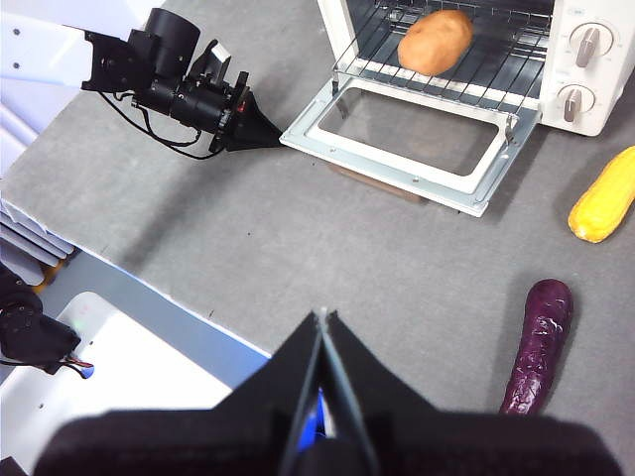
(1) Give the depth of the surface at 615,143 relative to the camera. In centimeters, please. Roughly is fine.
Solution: Looks like 53 centimeters.
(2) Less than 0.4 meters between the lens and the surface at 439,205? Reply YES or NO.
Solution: NO.
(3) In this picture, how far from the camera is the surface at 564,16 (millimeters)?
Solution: Depth: 414 millimeters.
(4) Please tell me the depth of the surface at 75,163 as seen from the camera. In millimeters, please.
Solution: Approximately 773 millimeters.
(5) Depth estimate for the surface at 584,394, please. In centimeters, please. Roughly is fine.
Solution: 42 centimeters, roughly.
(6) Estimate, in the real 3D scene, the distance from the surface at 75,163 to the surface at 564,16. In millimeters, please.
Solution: approx 746 millimeters
